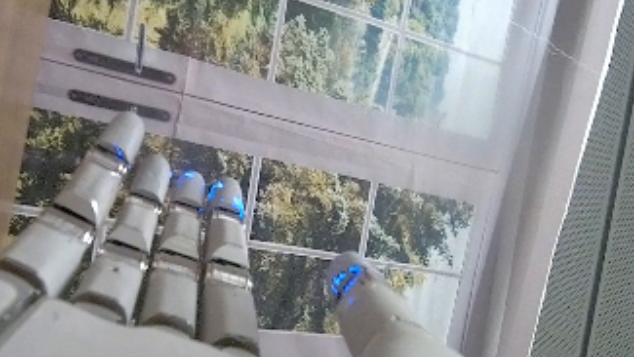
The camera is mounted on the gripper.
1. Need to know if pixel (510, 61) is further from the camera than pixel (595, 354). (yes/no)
no
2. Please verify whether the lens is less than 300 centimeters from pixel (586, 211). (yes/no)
yes
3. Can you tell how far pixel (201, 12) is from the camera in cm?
roughly 57.7 centimeters
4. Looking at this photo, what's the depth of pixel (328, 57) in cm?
roughly 66.5 centimeters
